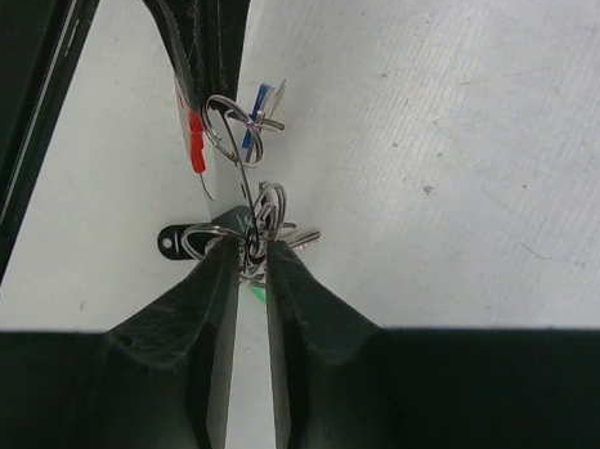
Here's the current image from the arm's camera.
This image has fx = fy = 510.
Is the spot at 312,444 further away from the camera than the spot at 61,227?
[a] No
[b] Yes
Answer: a
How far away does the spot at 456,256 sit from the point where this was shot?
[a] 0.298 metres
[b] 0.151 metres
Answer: a
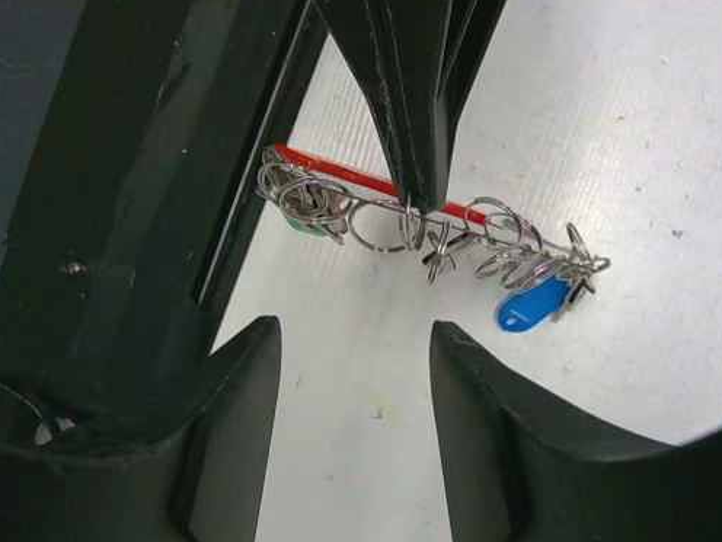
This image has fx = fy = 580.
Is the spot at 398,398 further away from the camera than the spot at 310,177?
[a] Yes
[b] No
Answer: a
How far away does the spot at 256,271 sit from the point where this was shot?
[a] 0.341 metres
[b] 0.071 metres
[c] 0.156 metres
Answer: a
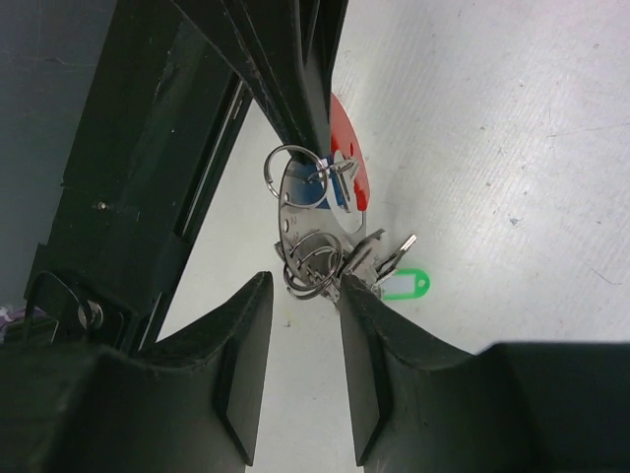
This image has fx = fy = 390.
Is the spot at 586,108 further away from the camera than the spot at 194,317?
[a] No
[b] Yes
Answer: a
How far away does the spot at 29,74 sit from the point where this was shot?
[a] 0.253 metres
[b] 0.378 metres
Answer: b
